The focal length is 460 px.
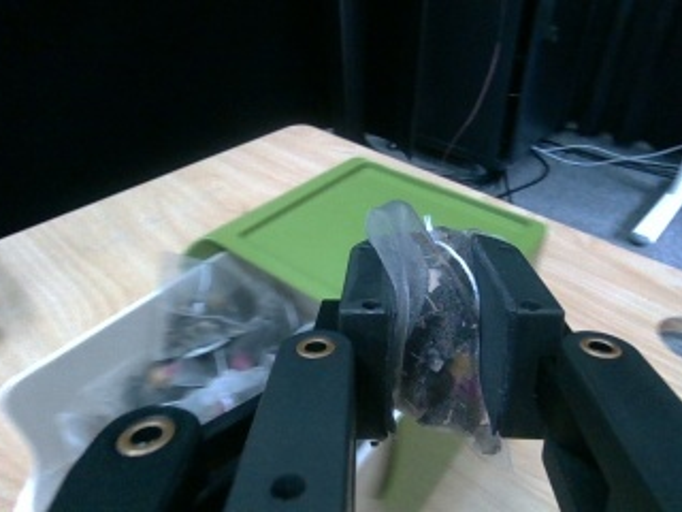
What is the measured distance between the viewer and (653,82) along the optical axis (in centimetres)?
175.8

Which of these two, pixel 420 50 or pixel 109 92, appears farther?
pixel 420 50

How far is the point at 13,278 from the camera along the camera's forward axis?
43.3cm

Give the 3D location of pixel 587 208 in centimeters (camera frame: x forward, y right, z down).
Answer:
(156.4, 87.6, -17.1)

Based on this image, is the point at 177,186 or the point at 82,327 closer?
the point at 82,327

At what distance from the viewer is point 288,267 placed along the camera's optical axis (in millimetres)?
222

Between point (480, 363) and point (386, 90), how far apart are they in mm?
1676

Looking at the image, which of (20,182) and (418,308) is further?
(20,182)

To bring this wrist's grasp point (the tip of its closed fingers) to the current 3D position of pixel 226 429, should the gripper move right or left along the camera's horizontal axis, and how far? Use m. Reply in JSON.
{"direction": "left", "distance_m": 0.036}

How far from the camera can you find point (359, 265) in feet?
0.310

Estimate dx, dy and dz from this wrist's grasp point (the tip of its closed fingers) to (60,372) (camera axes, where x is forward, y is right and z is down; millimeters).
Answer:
(100, -140, 42)

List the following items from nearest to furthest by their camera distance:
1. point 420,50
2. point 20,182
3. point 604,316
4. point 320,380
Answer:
point 320,380
point 604,316
point 20,182
point 420,50

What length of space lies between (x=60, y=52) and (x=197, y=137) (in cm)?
35.9

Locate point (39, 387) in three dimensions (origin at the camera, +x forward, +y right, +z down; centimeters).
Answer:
(20.6, -12.6, 5.5)

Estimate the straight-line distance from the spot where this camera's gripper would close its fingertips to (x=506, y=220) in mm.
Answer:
161

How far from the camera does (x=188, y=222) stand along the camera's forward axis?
493 millimetres

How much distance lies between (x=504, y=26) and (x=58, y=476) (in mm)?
1530

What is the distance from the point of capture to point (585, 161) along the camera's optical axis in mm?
1841

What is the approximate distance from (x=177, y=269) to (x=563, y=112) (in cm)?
215.1

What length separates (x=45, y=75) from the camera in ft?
3.015

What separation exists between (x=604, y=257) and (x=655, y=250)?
47.04 inches

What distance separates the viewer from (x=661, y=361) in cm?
31.7

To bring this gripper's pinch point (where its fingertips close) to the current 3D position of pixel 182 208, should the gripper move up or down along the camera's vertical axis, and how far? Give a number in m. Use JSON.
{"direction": "up", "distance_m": 0.060}

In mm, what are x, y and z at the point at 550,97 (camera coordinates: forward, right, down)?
(1744, 827, -625)

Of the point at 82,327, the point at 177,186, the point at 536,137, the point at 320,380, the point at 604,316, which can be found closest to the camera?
the point at 320,380

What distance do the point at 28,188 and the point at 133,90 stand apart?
0.295 meters

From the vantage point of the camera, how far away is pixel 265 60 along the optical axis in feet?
4.349
